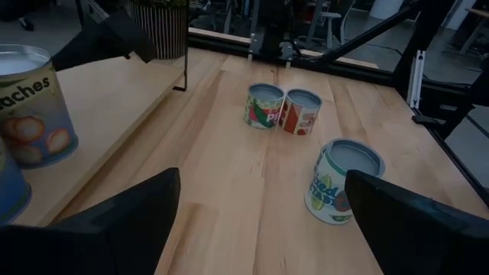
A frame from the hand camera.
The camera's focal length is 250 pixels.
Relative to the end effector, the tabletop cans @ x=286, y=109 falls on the right.
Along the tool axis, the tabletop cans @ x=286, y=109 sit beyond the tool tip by 0.320 meters.
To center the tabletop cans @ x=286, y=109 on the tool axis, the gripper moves 0.057 meters right and 0.041 meters down.
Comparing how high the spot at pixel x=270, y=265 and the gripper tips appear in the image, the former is lower.
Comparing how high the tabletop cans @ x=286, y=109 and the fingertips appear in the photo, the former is higher.
